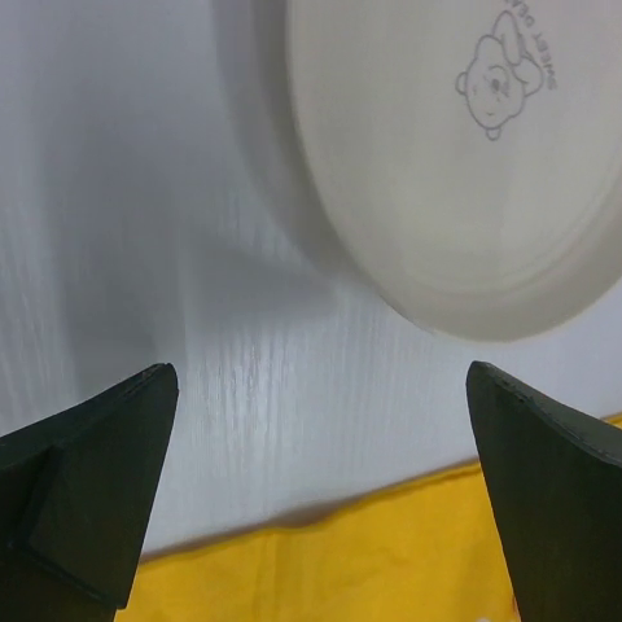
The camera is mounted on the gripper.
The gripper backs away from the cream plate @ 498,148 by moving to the left.
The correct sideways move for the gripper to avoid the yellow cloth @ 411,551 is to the left.
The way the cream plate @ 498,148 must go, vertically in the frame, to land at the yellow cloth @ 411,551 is down.
